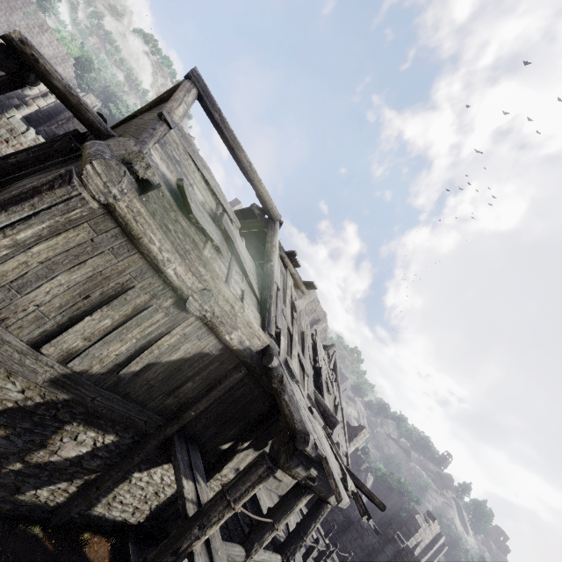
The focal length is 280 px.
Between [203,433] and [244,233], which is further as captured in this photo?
[244,233]

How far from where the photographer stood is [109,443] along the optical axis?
5656 mm

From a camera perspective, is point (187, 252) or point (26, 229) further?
point (187, 252)

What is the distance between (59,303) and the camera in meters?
4.17

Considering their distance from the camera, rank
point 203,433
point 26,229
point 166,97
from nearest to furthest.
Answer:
point 26,229 → point 203,433 → point 166,97

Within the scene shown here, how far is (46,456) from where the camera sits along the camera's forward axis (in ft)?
16.4

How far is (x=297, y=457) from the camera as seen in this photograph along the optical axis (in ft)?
17.8

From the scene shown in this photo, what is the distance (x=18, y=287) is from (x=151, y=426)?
3.86m

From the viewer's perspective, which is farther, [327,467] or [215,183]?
[215,183]

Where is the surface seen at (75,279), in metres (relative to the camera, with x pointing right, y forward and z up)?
(-3.04, 4.17, 0.02)

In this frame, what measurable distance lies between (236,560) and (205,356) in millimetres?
4316

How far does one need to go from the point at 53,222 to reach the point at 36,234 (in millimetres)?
242

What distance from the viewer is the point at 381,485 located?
108 feet

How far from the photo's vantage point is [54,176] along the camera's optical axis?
3.51m

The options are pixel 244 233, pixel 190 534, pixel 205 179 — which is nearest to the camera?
pixel 190 534

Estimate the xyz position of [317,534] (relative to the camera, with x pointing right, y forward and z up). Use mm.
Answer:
(1667, 12852, -11586)

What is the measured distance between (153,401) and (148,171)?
4.53m

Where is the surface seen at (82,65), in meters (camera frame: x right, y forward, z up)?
(-25.59, 36.16, 27.74)

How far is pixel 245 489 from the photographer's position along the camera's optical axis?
5.02m

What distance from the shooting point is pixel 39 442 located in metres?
4.84

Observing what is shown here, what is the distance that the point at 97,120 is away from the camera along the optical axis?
707 centimetres

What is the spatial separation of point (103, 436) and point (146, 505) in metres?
2.94

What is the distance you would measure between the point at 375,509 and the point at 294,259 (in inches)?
1344
